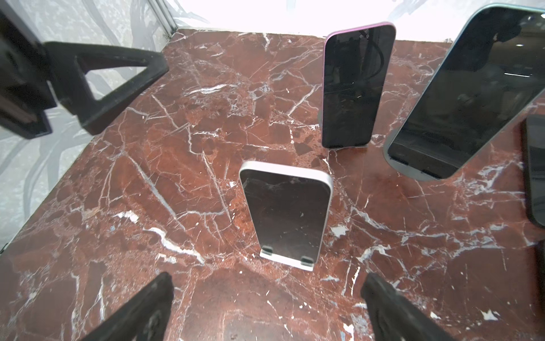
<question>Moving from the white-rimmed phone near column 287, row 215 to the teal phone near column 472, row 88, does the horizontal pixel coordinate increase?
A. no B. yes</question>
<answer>B</answer>
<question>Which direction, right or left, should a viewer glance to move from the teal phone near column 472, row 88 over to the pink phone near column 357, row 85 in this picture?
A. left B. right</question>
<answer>A</answer>
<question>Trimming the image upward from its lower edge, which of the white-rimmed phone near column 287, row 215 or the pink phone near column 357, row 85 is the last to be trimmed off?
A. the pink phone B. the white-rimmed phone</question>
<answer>A</answer>
